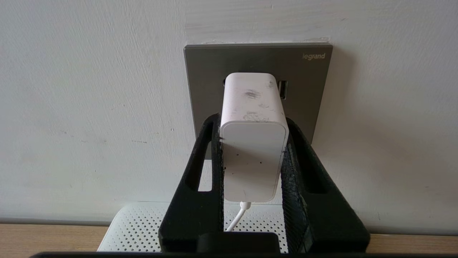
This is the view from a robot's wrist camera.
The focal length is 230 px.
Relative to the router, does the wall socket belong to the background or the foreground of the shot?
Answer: the foreground
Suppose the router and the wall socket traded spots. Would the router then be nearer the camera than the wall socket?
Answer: yes
